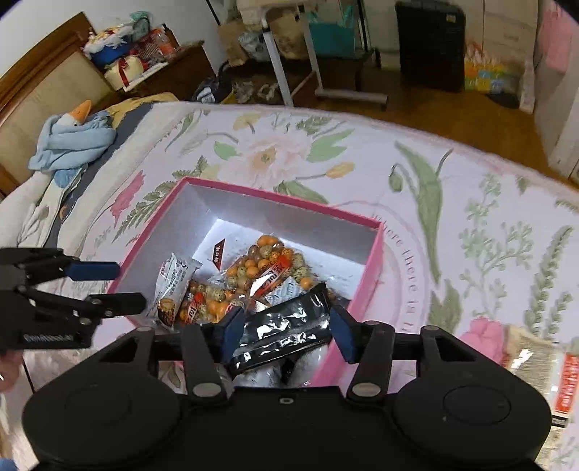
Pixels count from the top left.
Operator: Pick the nearer of point column 387, row 272 and the black foil packet at column 286, row 332.
Robot: The black foil packet at column 286, row 332, by the look of it.
Operator: Which sits closer to the camera, point column 228, row 259 or point column 346, row 54, in this frame?
Robot: The nearer one is point column 228, row 259.
Operator: How far is point column 438, row 109 located from the black foil packet at column 286, row 332?
Robot: roughly 134.9 cm
Operator: Quick one: point column 240, row 228 or point column 438, row 109, which is farther out from the camera?
Robot: I think point column 438, row 109.
Operator: What's the z-distance of point column 267, row 85 from the camera?
Robot: Roughly 134.7 cm from the viewpoint.
